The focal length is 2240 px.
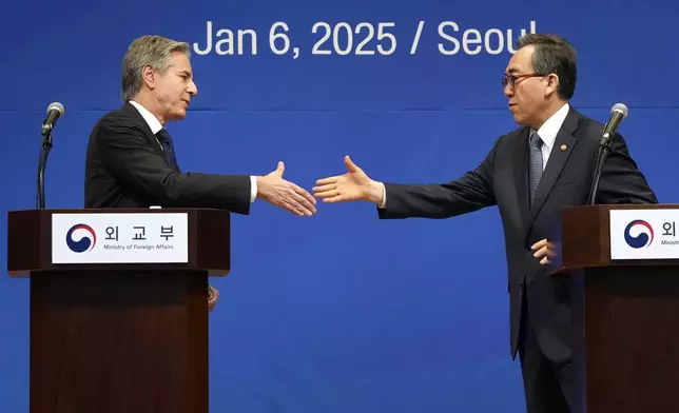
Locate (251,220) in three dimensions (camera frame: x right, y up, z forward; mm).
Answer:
(-364, -59, 9281)

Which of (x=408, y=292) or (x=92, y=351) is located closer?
(x=92, y=351)

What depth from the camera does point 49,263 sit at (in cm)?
551

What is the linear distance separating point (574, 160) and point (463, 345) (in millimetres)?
2450

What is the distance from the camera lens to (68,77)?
30.6 feet

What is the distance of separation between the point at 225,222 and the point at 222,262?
11 centimetres

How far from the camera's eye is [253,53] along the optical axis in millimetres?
9328

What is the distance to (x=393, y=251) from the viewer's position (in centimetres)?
924

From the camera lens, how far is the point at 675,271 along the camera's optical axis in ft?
18.4

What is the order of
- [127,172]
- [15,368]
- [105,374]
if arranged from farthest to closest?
[15,368]
[127,172]
[105,374]

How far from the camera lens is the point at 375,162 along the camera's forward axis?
30.4ft

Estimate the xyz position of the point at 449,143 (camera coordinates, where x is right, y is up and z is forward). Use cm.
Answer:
(46, 26, 932)

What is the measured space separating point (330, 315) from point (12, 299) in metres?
1.31

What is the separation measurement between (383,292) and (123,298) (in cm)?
368

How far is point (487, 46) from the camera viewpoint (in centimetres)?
930

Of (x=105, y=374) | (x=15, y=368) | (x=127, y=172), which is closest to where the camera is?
(x=105, y=374)

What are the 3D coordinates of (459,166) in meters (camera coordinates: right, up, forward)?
(0.50, 0.16, 9.30)

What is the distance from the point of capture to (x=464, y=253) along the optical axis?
9.27m

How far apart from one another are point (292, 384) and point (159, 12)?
1637mm

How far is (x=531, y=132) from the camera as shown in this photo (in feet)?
24.0

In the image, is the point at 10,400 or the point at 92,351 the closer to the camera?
the point at 92,351

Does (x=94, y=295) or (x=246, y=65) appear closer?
(x=94, y=295)

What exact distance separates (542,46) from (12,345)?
2.89m
